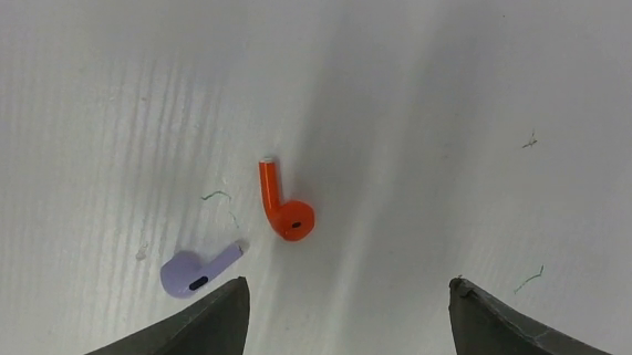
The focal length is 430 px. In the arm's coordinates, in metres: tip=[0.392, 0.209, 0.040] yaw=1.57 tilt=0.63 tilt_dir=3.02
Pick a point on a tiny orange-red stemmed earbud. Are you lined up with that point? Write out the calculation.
Tiny orange-red stemmed earbud: pixel (291, 219)
Going straight down, the gripper lands at: (343, 261)
Error right in the image ~ -0.020 m
Error up in the image ~ 0.019 m
Image right, in the arm's axes = (cos(yaw), sin(yaw)) = (cos(1.57), sin(1.57)) = (0.001, 1.000)
Image up, in the arm's axes = (-sin(yaw), cos(yaw)) = (-1.000, 0.001)
Move = error right * image right + error up * image up = -0.020 * (0.001, 1.000) + 0.019 * (-1.000, 0.001) = (-0.019, -0.020) m
Target = tip + move = (0.392, 0.209) + (-0.019, -0.020) = (0.373, 0.189) m
Distance to move = sqrt((-0.019)**2 + (-0.020)**2) = 0.028 m
Lined up (within 0.02 m)? 0.028 >= 0.02, so no
